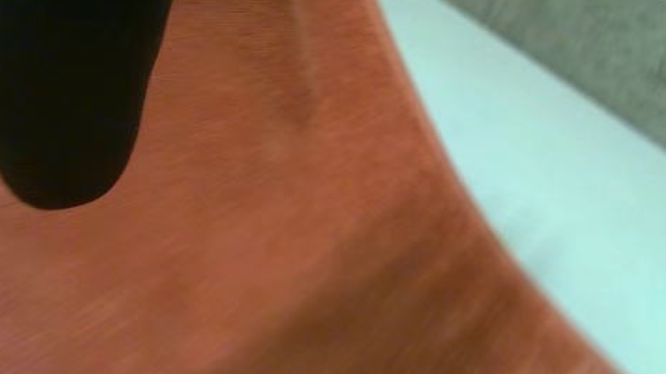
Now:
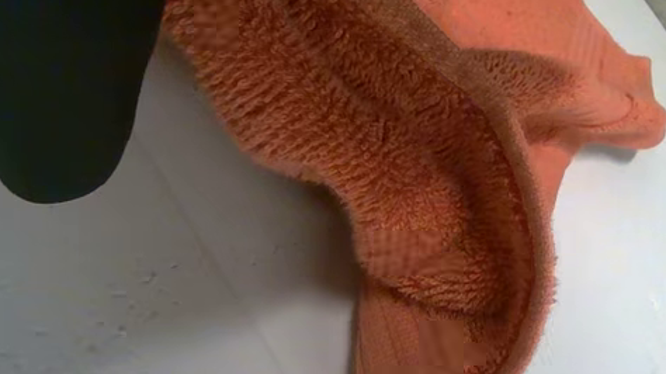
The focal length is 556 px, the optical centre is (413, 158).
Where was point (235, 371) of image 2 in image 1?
out of view
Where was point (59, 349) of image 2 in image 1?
out of view
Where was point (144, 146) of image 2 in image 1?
out of view
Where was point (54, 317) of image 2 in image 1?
out of view
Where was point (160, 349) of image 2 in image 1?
out of view
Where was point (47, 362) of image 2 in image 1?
out of view
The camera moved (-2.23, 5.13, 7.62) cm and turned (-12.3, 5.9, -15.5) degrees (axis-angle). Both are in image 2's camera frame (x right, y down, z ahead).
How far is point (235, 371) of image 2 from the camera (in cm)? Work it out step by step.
In image 1: out of view, so can't triangulate
Depth ≈ 13.1 cm
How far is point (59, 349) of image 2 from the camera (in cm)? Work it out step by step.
In image 1: out of view, so can't triangulate
Depth ≈ 11.4 cm
